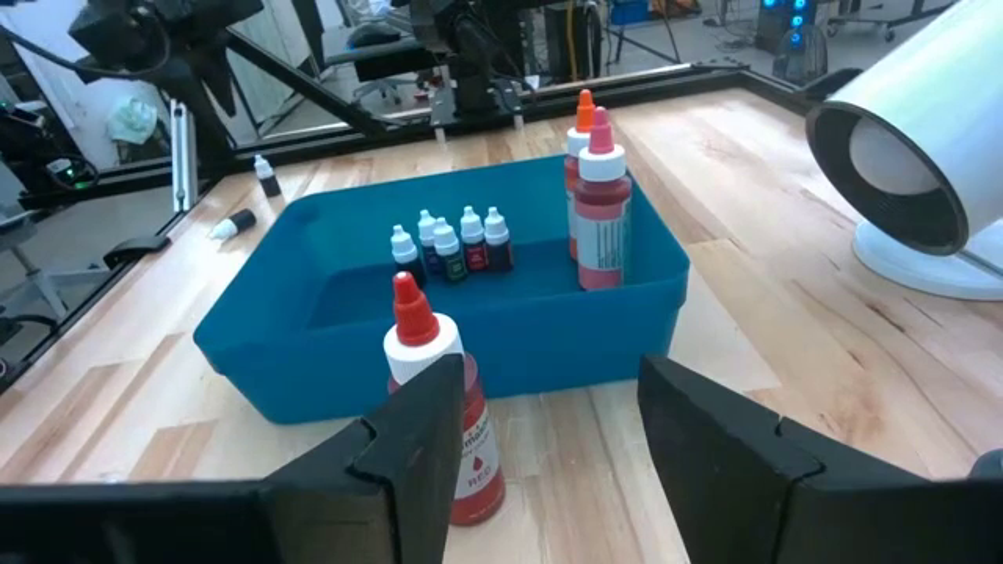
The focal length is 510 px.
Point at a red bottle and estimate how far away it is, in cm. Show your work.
Location: (604, 182)
Edge pixels: (575, 198), (629, 198)
Apparent size = 629 - 575 = 54 px
True size ≈ 3.2 cm
Depth = focal length × true size / apparent size = 510 × 3.2 / 54 = 30.2 cm
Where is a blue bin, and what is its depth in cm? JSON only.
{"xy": [318, 362], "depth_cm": 24.9}
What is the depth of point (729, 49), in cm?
323.7
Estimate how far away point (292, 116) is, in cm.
368.3
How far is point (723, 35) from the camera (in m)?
3.49
